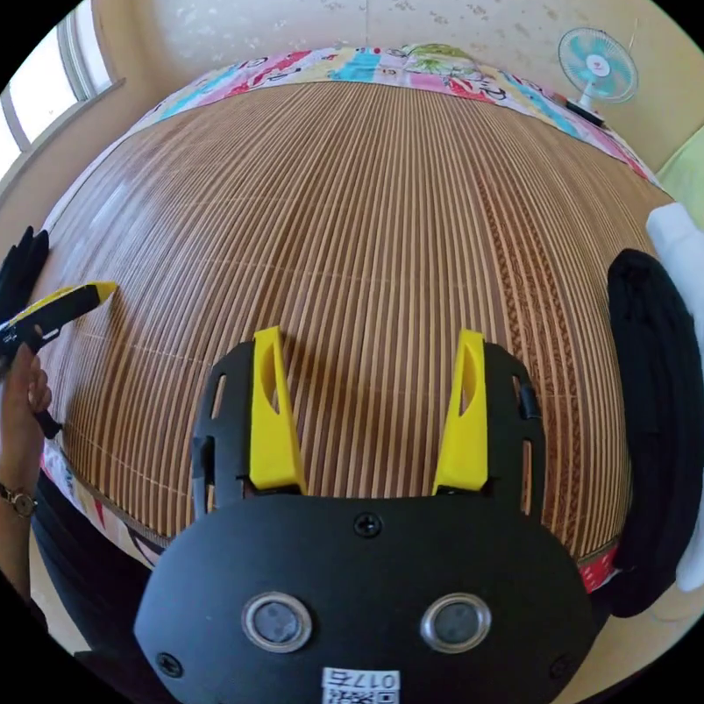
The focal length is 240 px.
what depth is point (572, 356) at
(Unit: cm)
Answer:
Somewhere near 15.1 centimetres.
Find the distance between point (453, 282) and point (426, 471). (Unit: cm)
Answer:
Around 13.5 centimetres.
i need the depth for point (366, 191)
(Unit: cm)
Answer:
Its depth is about 19.8 centimetres.
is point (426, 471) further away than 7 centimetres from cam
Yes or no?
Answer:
Yes
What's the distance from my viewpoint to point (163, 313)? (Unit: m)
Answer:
The camera is 0.171 metres from point (163, 313).
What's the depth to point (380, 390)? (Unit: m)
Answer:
Roughly 0.149 metres from the viewpoint.
